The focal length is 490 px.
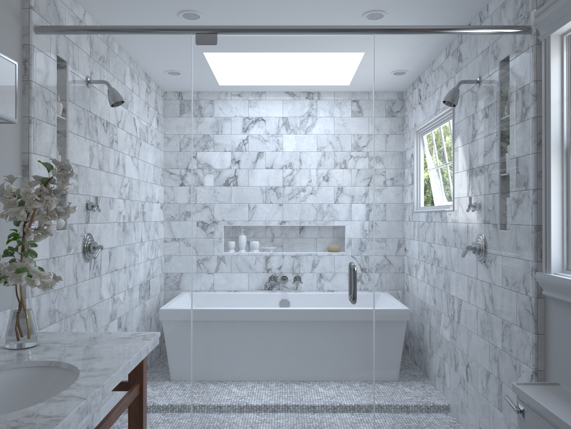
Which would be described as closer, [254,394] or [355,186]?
[254,394]

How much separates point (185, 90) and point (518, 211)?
4864 millimetres

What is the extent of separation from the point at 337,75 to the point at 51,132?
3991 mm

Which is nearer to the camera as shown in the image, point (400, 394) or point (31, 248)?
point (31, 248)

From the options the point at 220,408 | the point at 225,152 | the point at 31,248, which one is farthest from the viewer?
the point at 225,152

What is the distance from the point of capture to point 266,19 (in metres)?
2.94

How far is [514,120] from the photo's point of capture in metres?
5.53

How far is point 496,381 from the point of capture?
452 cm

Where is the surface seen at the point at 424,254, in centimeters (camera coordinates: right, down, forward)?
(167, 48, 593)

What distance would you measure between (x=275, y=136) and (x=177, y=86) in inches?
65.2

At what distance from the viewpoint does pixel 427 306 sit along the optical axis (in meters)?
5.62

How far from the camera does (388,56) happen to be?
22.1 feet

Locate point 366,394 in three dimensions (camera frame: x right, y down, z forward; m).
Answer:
(0.80, 1.78, 4.90)

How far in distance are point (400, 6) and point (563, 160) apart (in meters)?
1.27

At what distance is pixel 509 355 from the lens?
451cm

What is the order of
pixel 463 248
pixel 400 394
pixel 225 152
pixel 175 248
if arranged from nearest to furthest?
1. pixel 400 394
2. pixel 463 248
3. pixel 175 248
4. pixel 225 152

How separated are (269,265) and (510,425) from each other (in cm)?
312

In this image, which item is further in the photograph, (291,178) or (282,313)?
(291,178)

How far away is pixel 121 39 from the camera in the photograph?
6.58 metres

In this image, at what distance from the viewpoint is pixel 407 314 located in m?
5.46

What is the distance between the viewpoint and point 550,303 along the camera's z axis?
2161 millimetres

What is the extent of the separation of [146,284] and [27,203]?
4.22 m

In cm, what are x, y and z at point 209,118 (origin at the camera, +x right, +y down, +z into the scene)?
(-110, -140, 720)
